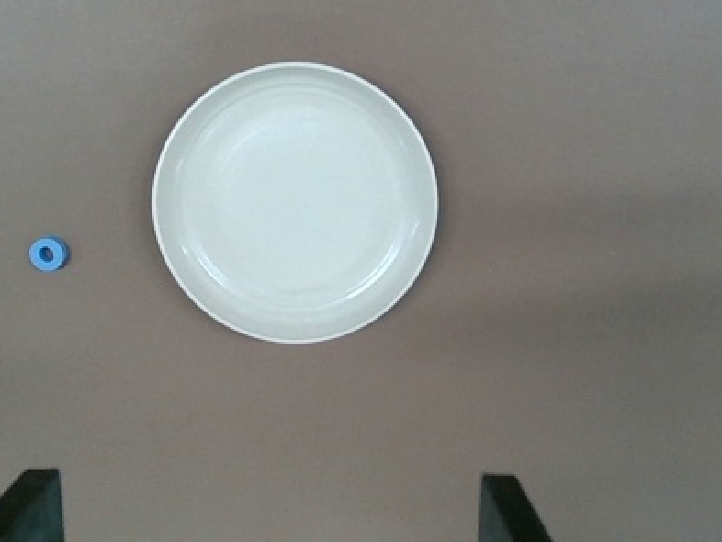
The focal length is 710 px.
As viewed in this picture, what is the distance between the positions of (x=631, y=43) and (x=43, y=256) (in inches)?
17.64

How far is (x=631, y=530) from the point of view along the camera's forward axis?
23.55 inches

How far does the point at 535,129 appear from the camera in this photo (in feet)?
1.67

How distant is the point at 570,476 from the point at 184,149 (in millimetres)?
392

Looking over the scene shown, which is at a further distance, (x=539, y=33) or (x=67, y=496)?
(x=67, y=496)

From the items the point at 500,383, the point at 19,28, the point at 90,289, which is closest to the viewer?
the point at 19,28

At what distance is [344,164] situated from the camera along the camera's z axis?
503 millimetres

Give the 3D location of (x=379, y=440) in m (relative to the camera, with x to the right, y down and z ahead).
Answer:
(0.014, 0.132, 0.566)

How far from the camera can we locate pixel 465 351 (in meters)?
0.55

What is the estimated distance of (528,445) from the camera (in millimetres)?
574

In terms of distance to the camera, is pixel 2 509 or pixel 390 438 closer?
pixel 2 509

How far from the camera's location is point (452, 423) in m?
0.56

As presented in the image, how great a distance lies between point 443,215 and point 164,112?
0.21 m

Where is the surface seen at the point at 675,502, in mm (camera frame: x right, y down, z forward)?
(252, 186, 594)

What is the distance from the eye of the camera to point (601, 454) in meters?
0.58

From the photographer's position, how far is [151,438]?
556 mm

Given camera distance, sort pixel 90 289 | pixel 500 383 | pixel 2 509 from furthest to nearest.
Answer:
pixel 500 383 → pixel 90 289 → pixel 2 509

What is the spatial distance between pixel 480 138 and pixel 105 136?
267mm

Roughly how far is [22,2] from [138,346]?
259mm

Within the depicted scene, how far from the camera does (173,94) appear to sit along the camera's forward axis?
19.20 inches

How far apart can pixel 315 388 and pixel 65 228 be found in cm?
22.2

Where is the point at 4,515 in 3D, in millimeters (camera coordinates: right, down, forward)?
(-64, 44, 127)

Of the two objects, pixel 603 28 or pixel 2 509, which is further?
pixel 603 28
